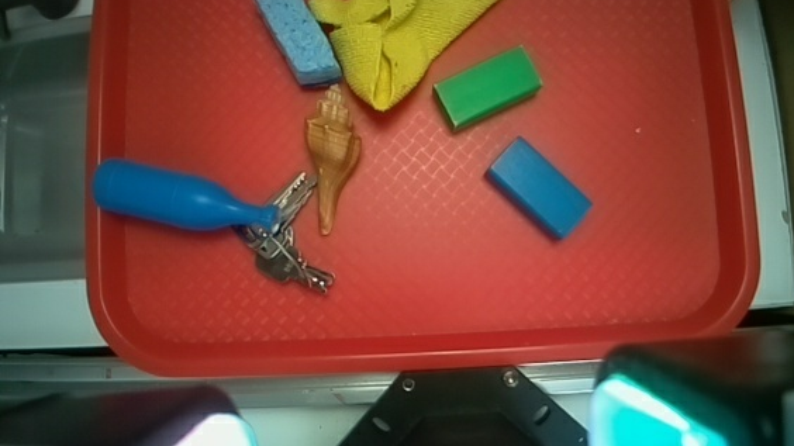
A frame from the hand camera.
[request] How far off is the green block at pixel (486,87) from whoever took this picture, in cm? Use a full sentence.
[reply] Along the camera's viewing axis, the green block at pixel (486,87) is 27.4 cm out.
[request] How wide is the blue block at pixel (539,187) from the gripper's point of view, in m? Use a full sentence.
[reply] The blue block at pixel (539,187) is roughly 0.033 m across.
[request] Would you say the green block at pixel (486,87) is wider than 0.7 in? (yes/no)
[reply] Yes.
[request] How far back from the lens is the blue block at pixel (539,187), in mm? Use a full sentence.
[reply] Seen from the camera, the blue block at pixel (539,187) lies at a depth of 279 mm.
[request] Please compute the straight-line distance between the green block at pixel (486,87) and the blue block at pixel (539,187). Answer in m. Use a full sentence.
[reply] The straight-line distance between the green block at pixel (486,87) and the blue block at pixel (539,187) is 0.067 m.
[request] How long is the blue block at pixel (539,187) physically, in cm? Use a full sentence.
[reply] The length of the blue block at pixel (539,187) is about 6.3 cm.
